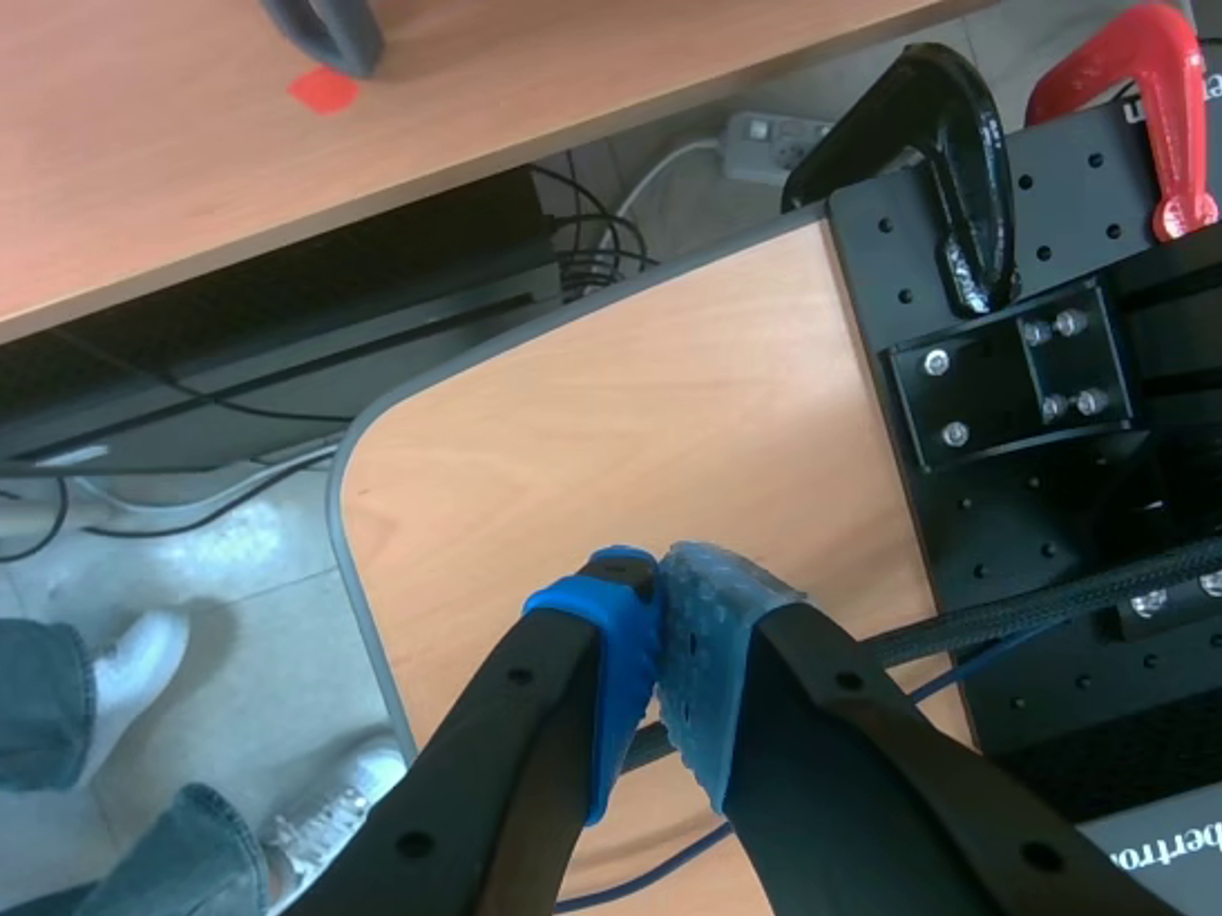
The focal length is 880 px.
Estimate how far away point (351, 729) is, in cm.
111.9
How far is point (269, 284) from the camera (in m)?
0.513
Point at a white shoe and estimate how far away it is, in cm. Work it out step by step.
Position in the image: (137, 664)
Opposite edges: (92, 669), (144, 711)
Apparent size = √((144 - 92)² + (711 - 669)²) = 67 px
Actual size ≈ 7.5 cm
Distance = focal length · actual size / apparent size = 880 · 7.5 / 67 = 98.5 cm
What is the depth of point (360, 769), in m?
1.076
